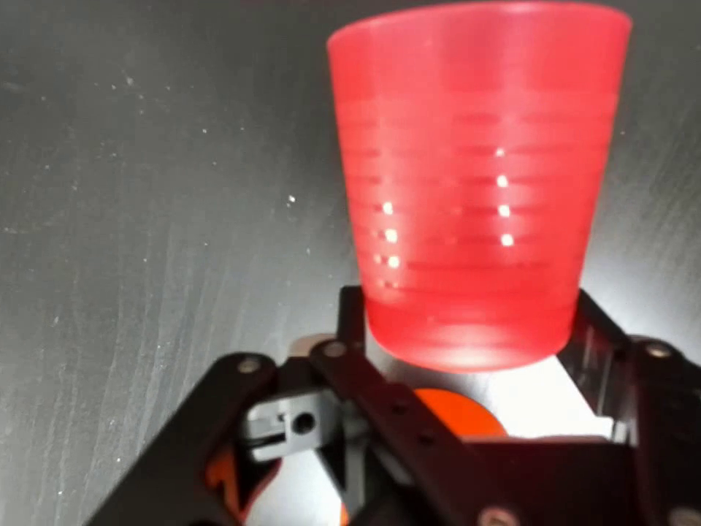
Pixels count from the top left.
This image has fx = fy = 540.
Depth to the pink cup near x=478, y=183, please.
0.112 m

The surface at x=397, y=500 and the pink cup near x=478, y=183: distance?
0.064 m

what depth is the surface at x=554, y=460 at
0.091 m

What depth would a depth sensor at the camera report for the surface at x=326, y=388?
0.114 m

